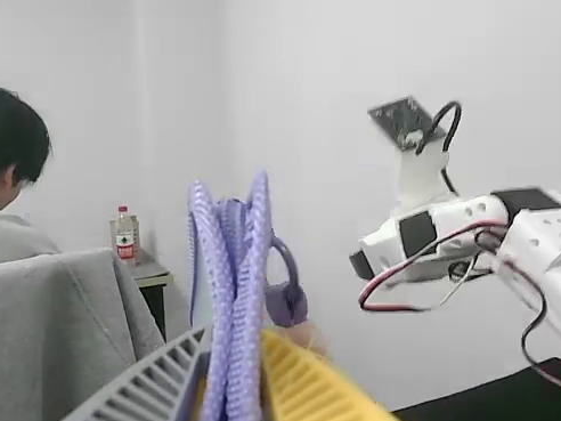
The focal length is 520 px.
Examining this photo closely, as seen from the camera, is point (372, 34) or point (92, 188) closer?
point (372, 34)

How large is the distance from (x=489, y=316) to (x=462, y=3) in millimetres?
583

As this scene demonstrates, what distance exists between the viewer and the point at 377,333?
4.293 feet

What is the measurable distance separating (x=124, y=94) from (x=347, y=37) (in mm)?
1087

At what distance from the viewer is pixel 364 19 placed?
4.061ft

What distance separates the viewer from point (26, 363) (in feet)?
1.76

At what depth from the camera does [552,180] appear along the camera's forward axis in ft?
2.79

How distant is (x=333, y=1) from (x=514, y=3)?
0.56m

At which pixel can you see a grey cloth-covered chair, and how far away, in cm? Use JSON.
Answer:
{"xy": [6, 350], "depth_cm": 52.5}

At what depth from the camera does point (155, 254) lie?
2.16 metres

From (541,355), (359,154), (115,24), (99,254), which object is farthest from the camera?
(115,24)

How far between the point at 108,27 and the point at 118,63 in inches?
5.53

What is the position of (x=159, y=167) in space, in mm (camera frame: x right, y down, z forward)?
(-498, -177, 2098)

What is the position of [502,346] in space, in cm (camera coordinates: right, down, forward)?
(39.8, 24.3, 96.4)

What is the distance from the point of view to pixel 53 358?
55.7 centimetres

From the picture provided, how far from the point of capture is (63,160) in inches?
80.93

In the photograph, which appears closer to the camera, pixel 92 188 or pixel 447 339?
pixel 447 339

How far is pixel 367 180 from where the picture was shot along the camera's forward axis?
1.29 metres

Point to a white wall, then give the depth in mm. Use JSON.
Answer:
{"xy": [415, 30], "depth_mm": 1092}
